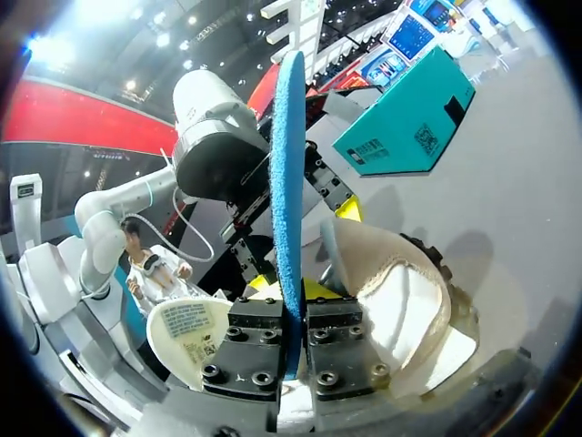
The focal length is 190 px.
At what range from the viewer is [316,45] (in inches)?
222.06

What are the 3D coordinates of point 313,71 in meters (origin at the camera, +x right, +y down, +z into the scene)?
(0.793, -5.468, 6.156)

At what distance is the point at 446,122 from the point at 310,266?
0.403m

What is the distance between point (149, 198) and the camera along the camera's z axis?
0.487m

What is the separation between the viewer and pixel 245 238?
0.618 feet

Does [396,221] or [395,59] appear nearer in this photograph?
[396,221]

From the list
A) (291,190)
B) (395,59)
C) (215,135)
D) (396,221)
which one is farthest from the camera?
(395,59)

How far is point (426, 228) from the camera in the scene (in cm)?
18.6

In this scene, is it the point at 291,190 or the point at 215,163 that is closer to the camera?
the point at 291,190

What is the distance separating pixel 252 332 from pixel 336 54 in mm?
8856

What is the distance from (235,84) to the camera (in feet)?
17.534

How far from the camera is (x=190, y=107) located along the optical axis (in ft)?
0.648

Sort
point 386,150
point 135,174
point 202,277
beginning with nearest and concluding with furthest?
point 386,150 < point 202,277 < point 135,174

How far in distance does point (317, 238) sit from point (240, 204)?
1.148ft

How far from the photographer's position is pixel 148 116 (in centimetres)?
388.9

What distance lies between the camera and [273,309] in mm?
79

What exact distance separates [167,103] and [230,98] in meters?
6.346

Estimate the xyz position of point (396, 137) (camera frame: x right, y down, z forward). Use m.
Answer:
(0.168, -0.120, 0.267)

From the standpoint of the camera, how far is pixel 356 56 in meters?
5.812

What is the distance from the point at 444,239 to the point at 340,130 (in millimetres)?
2587

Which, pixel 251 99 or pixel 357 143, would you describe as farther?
pixel 251 99

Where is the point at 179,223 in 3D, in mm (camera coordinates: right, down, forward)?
(-1898, 219, 2826)

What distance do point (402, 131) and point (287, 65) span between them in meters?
0.260
